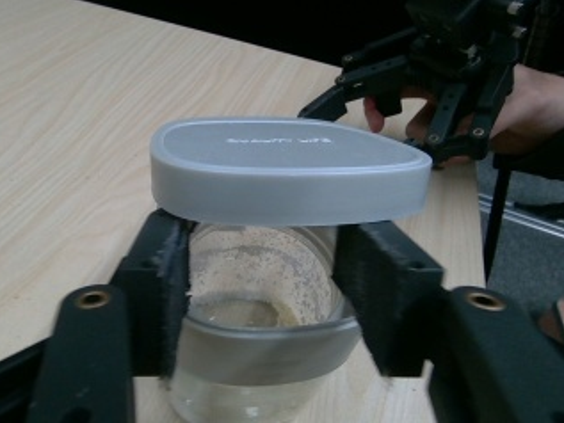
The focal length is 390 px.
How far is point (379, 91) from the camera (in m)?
0.287
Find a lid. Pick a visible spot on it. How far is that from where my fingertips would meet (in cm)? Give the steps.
Where the fingertips would meet: pixel (262, 235), depth ≈ 11.4 cm
Lid: pixel (267, 171), depth ≈ 8.0 cm
Ahead = object depth − fingertip depth = 8.0 − 11.4 = -3.4 cm
Right of the fingertips ≈ -0.2 cm
Down from the fingertips ≈ -1.5 cm
Total distance = √(ahead² + right² + down²) = √((-3.4)² + (-0.2)² + (-1.5)²) = 3.7 cm
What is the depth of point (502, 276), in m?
1.009
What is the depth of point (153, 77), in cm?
38.9
